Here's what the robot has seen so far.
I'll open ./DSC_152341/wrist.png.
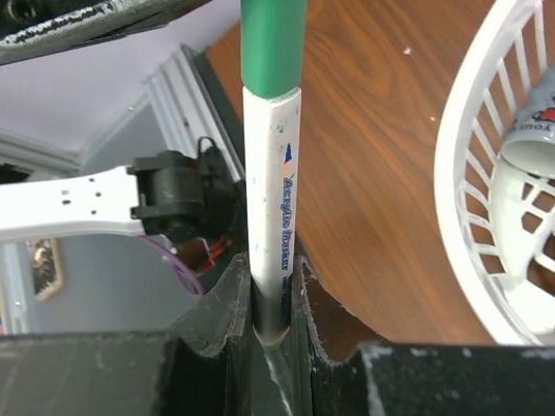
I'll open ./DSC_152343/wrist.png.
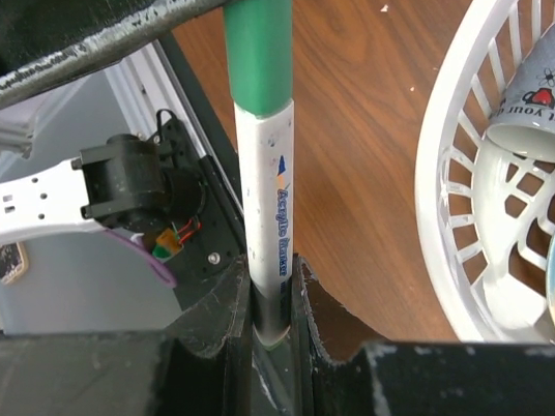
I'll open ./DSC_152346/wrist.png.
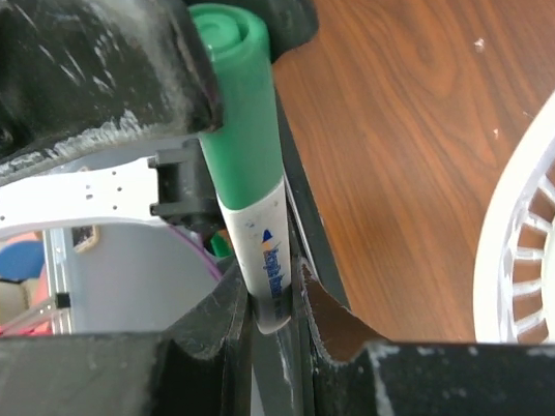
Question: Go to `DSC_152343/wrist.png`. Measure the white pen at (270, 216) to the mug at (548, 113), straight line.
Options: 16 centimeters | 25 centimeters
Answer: 25 centimeters

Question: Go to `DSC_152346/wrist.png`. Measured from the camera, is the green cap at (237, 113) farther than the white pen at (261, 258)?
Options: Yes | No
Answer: No

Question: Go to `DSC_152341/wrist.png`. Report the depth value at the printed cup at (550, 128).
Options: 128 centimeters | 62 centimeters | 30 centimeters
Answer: 30 centimeters

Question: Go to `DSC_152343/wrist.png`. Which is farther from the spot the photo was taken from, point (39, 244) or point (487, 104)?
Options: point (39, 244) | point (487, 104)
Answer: point (39, 244)

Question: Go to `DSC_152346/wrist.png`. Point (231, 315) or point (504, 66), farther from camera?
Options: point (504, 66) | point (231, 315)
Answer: point (504, 66)

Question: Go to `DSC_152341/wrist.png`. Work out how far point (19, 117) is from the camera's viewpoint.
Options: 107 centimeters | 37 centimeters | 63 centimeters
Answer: 63 centimeters

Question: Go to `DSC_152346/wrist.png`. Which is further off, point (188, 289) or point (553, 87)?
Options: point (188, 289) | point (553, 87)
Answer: point (188, 289)

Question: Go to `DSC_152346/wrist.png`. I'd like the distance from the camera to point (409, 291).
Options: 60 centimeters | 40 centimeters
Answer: 40 centimeters

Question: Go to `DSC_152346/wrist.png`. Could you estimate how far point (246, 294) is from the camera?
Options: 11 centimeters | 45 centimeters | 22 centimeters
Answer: 11 centimeters

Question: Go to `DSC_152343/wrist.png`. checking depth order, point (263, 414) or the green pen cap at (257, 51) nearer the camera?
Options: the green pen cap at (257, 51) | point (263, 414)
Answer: the green pen cap at (257, 51)

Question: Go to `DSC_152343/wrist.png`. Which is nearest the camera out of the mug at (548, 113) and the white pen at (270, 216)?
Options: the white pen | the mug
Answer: the white pen

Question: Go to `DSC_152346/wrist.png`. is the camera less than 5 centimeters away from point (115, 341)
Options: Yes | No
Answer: Yes

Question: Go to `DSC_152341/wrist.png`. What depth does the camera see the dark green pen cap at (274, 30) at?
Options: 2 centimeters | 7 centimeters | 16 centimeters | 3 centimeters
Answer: 7 centimeters

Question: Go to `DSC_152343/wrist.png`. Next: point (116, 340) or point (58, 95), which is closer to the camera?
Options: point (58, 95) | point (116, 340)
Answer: point (116, 340)

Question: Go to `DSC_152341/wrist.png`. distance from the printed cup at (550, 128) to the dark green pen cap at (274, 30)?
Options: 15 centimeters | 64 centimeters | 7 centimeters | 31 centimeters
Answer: 31 centimeters

